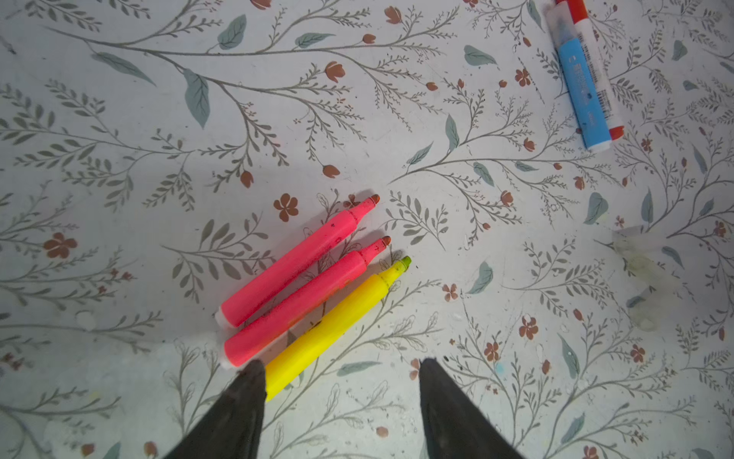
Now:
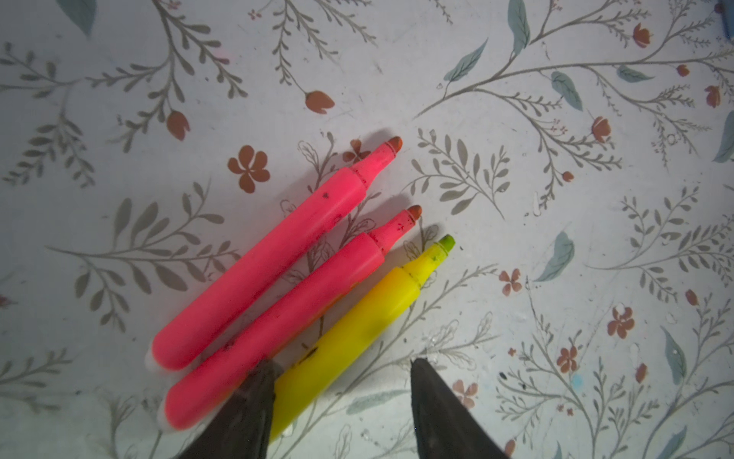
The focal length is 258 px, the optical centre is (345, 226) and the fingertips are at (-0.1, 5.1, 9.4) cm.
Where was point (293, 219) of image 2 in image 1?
[310, 240]
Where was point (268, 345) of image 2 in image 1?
[290, 316]
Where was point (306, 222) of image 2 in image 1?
[319, 241]
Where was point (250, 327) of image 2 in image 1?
[278, 306]
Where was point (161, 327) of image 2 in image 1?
[223, 301]
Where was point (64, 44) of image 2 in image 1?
[188, 131]
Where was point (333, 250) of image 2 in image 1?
[334, 261]
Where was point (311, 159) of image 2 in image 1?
[324, 204]
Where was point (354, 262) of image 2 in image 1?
[347, 268]
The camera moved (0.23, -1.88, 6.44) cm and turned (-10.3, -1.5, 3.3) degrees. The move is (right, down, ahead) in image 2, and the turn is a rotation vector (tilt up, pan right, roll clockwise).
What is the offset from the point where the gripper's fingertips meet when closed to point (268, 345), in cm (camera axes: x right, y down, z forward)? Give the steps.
Same point in image 1: (290, 316)
Lens distortion: small
With the camera's turn undone = (290, 316) rotated by (10.3, 1.5, -3.3) degrees = (303, 269)
Shift in y = 269 - 345 = -76 px
Pixels from centre = 269 - 226 = 43 px
Depth = (focal length × move down - pixels from centre × move ahead) / shift = (258 × (-1.88) - 43 × 6.44) / (-76) = (-485.04 - 276.92) / (-76) = -761.96 / (-76) = 10.0 cm
Right of the camera ≈ -3.0 cm
Down from the camera ≈ 4.3 cm
From the fingertips = (right, down, depth) - fingertips = (-3.0, 4.3, 10.0) - (-0.1, 5.1, 9.4) = (-2.9, -0.8, 0.6) cm
Between the fingers? maybe
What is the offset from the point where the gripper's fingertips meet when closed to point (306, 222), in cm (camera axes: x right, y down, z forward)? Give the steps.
Same point in image 1: (319, 241)
Lens distortion: small, but non-square pixels can throw off triangulation
Estimated depth ≈ 9.8 cm
Right of the camera = (x - centre x) × depth / focal length = (306 - 345) × 9.8 / 258 = -1.5 cm
Down from the camera = (y - centre y) × depth / focal length = (222 - 226) × 9.8 / 258 = -0.2 cm
From the fingertips = (right, down, depth) - fingertips = (-1.5, -0.2, 9.8) - (-0.1, 5.1, 9.4) = (-1.4, -5.3, 0.4) cm
Between the fingers? no
